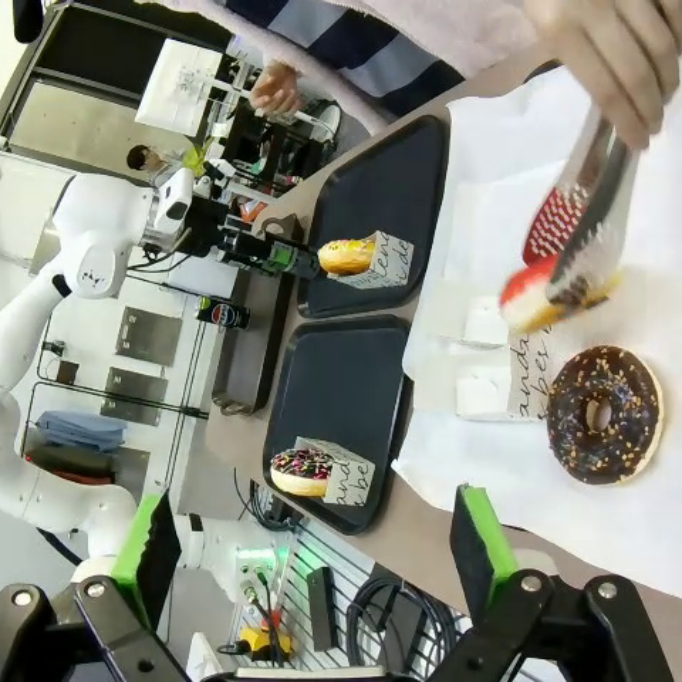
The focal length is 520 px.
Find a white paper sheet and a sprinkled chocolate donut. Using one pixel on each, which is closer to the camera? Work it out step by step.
White paper sheet: pixel (648, 529), depth ≈ 25.7 cm
Sprinkled chocolate donut: pixel (301, 472), depth ≈ 54.3 cm
Compare the depths: 25.7 < 54.3
Closer: white paper sheet
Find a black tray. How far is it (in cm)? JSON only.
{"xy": [343, 387], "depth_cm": 64.7}
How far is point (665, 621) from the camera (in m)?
0.23
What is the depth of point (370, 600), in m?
0.70
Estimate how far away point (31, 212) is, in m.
3.78
